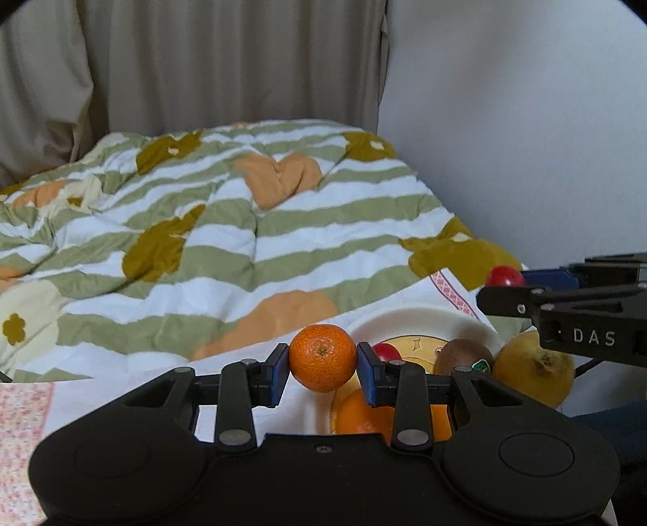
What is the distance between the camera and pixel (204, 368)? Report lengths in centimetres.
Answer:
Pixel (204, 368) sits about 26.2 centimetres away.
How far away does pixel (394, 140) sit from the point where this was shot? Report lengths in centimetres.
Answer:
108.1 centimetres.
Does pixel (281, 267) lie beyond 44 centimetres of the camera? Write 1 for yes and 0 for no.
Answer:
1
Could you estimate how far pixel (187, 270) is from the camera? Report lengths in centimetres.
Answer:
Roughly 47.4 centimetres from the viewpoint.
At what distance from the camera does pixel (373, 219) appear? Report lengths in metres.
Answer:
Pixel (373, 219) sits about 0.673 metres away.
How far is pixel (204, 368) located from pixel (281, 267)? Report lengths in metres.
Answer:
I get 0.328 metres.
